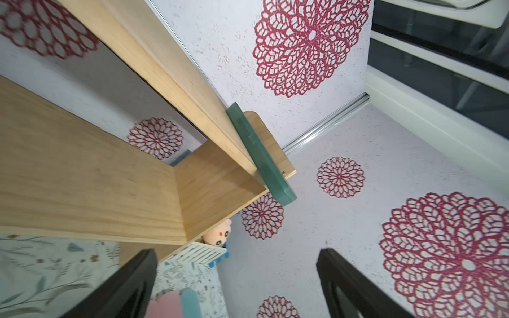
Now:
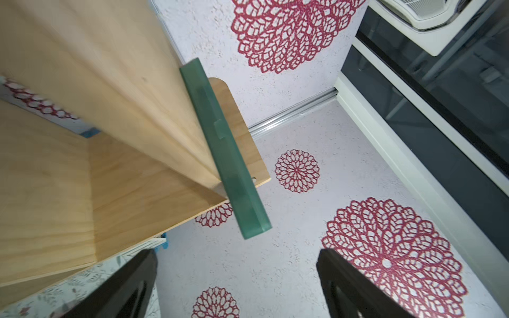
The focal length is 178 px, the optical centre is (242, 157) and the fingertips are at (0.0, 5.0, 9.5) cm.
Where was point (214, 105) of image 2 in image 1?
[248, 127]
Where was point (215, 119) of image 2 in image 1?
[249, 134]
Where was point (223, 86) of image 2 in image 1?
[255, 115]
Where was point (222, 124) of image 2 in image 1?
[254, 136]
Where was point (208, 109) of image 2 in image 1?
[244, 129]
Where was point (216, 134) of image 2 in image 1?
[250, 142]
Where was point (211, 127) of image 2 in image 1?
[247, 138]
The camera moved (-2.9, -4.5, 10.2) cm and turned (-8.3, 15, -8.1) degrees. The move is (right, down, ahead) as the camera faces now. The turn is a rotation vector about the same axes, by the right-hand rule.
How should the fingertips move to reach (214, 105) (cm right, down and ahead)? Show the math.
Same point in image 1: (248, 127)
Lens distortion: small
Without the rotation = (248, 127) rotated by (8.3, -15, 8.1) degrees = (207, 96)
Shift in y = 96 - 105 = -9 px, too small to triangulate
Depth by eye ≈ 18.9 cm
Right of the camera ≈ -2.9 cm
Down from the camera ≈ -5.1 cm
From the fingertips = (right, down, depth) - fingertips = (-2.9, -5.1, 18.9) - (0.0, 5.0, 9.5) = (-2.9, -10.1, 9.4) cm
If I closed now, would that point be between the fingertips? no
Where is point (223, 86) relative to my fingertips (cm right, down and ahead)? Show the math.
Same point in image 1: (255, 115)
Lens distortion: small
Without the rotation = (255, 115) rotated by (8.3, -15, 8.1) degrees = (216, 85)
Shift in x = 216 - 223 = -7 px, too small to triangulate
Depth by eye ≈ 29.7 cm
Right of the camera ≈ -3.1 cm
Down from the camera ≈ -11.1 cm
From the fingertips = (right, down, depth) - fingertips = (-3.1, -11.1, 29.7) - (0.0, 5.0, 9.5) = (-3.1, -16.1, 20.2) cm
If I closed now, would that point be between the fingertips? no
